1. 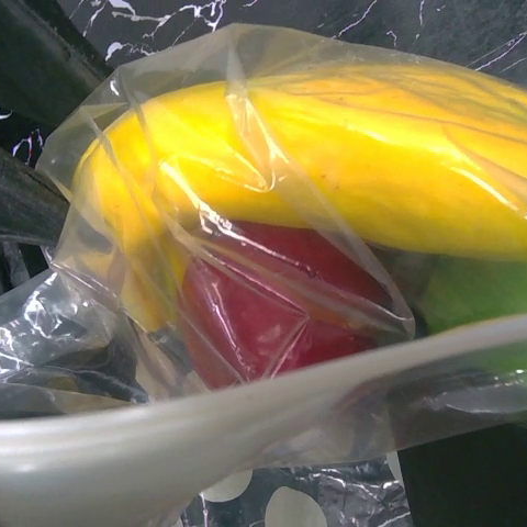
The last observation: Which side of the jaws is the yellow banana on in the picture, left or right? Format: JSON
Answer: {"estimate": "right"}
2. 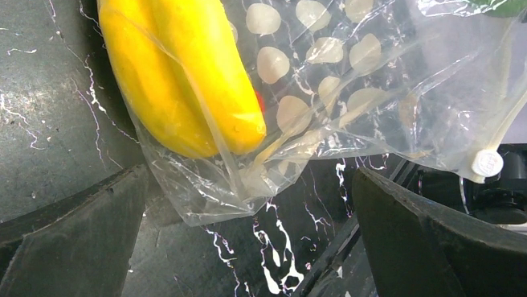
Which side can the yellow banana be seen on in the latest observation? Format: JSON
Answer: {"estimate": "left"}
